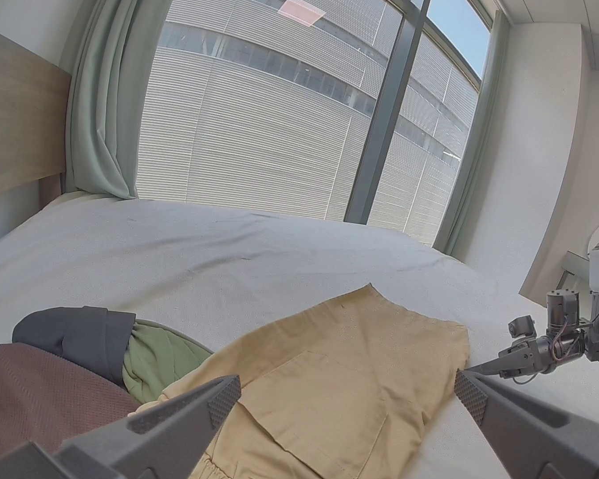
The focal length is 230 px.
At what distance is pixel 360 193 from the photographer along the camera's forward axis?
1498 mm

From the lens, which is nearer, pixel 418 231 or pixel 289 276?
pixel 289 276

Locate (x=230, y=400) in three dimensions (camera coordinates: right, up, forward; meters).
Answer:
(-0.031, -0.065, 0.081)

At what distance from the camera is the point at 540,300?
141.4 centimetres

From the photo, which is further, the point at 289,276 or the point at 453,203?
the point at 453,203

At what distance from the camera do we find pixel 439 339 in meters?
0.344

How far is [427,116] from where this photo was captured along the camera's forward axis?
1.493m

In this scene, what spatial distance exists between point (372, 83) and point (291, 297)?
152.2 centimetres

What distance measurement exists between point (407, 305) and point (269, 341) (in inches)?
15.07

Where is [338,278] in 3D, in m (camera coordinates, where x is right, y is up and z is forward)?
(0.097, -0.098, 0.562)

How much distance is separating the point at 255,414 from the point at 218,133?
118.4 cm

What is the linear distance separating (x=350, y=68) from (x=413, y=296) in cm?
140.0

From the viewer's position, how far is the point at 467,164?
163.0 centimetres

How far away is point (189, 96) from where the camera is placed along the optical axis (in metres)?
0.953

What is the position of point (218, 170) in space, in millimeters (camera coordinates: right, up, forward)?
(-411, 344, 1137)

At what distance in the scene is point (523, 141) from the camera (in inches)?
50.72

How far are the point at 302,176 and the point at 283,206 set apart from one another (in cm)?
20.7

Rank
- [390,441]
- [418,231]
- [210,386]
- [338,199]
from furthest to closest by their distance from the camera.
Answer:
1. [418,231]
2. [338,199]
3. [390,441]
4. [210,386]

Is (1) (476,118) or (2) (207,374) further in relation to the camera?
(1) (476,118)

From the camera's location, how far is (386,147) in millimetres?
1374

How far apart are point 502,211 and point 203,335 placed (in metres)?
2.220

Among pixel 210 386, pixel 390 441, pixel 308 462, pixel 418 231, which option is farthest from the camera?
pixel 418 231

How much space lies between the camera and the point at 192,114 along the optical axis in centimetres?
98.8
